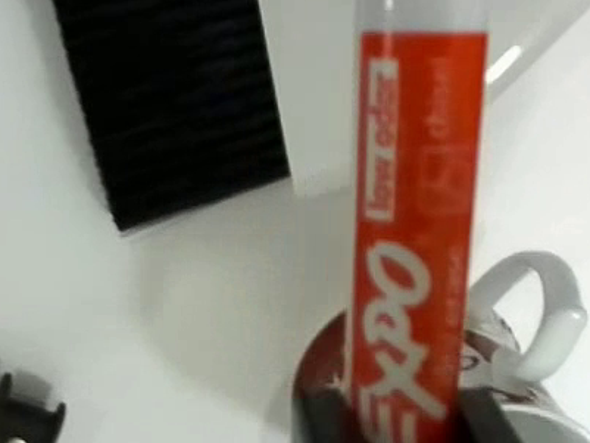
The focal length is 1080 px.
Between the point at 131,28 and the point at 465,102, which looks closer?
the point at 465,102

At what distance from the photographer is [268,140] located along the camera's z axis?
360 millimetres

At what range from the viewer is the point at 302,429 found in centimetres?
15.9

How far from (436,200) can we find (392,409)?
0.030 metres

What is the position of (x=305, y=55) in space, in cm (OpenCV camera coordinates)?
(0.2, -5.1, 34.7)

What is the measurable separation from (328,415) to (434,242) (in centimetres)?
2.9

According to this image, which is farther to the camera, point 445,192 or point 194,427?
point 194,427

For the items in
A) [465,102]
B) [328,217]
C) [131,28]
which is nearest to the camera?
[465,102]

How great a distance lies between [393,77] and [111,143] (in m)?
0.220

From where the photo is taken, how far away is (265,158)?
0.363 metres

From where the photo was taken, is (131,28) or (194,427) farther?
(194,427)

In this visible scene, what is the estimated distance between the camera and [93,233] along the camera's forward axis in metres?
0.382

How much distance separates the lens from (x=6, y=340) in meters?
0.392

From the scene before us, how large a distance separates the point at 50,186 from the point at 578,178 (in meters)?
0.190

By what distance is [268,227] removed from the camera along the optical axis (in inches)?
15.43

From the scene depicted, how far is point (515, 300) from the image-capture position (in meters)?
0.421

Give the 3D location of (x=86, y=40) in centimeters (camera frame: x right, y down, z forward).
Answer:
(-6.6, -5.6, 34.2)

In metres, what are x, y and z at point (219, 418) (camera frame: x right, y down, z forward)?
(-0.030, 0.078, 0.418)

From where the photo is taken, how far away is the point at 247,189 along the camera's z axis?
1.213ft

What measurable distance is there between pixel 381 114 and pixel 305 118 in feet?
0.676

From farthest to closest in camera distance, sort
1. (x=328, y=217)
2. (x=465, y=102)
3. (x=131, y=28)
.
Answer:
(x=328, y=217) > (x=131, y=28) > (x=465, y=102)

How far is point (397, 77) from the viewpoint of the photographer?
0.488ft

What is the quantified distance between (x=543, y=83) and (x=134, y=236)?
152 millimetres
